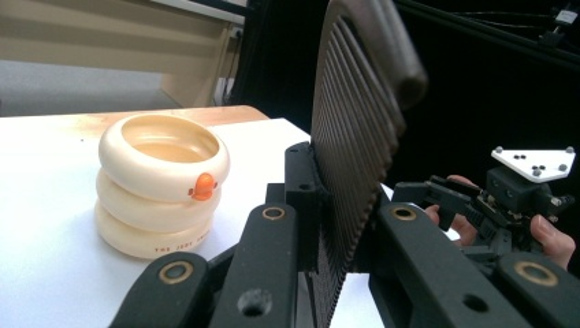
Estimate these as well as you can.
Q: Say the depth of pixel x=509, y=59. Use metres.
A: 0.924 m.
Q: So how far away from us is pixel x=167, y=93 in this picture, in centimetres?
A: 212.0 cm from the camera.
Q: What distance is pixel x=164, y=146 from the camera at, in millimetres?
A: Maybe 276 mm.
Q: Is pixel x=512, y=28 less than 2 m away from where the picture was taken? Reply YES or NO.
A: YES.
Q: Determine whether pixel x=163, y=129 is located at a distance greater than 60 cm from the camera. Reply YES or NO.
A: NO.
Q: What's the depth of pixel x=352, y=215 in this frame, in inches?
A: That's 2.8 in.
